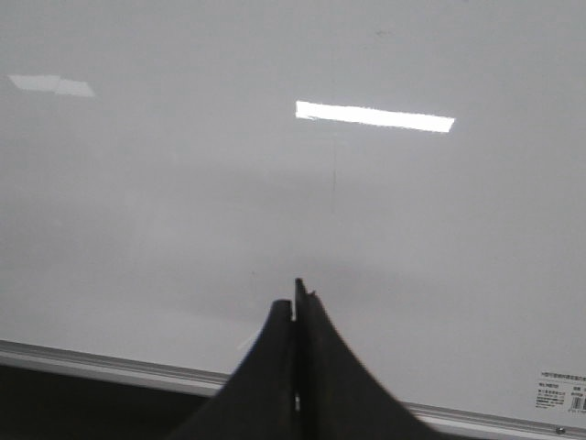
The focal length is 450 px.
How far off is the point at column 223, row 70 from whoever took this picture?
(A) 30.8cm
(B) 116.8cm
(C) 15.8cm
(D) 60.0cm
(A)
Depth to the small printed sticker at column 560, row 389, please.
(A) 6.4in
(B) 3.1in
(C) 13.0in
(C)
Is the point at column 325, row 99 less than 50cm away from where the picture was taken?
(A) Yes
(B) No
(A)
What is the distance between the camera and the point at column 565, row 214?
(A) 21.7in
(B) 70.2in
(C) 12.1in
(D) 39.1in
(C)
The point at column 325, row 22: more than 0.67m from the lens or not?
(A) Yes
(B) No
(B)
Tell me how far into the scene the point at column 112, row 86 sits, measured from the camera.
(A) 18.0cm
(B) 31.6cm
(B)
